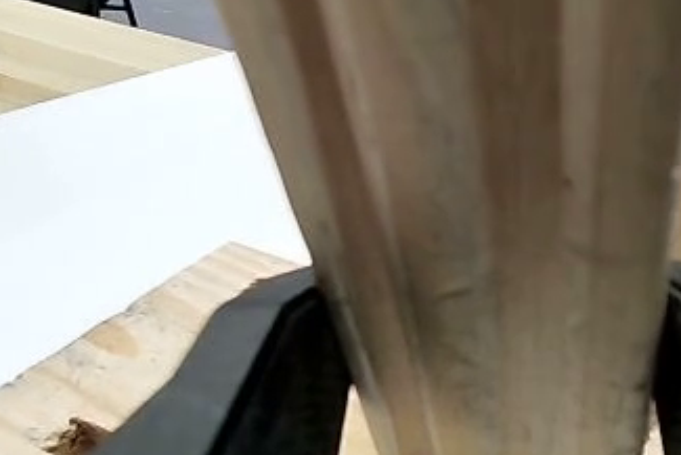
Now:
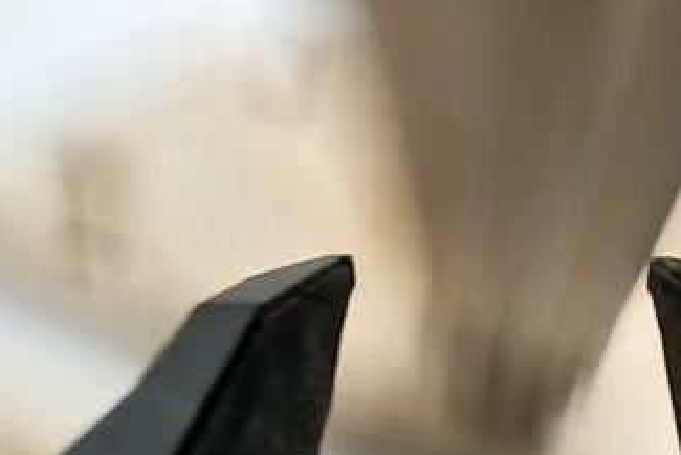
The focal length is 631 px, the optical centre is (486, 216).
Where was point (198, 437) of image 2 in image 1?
on the gripper
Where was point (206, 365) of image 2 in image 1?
on the gripper
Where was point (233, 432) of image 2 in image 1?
on the gripper
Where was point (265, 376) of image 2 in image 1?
on the gripper
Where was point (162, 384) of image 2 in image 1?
on the gripper
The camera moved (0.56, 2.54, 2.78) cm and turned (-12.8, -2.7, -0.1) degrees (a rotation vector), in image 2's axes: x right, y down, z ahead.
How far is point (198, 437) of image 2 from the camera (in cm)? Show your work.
In image 1: it moves with the camera, so can't triangulate
Depth by eye ≈ 5.7 cm
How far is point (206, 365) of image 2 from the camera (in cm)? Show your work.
In image 1: it moves with the camera, so can't triangulate
Depth by eye ≈ 6.4 cm
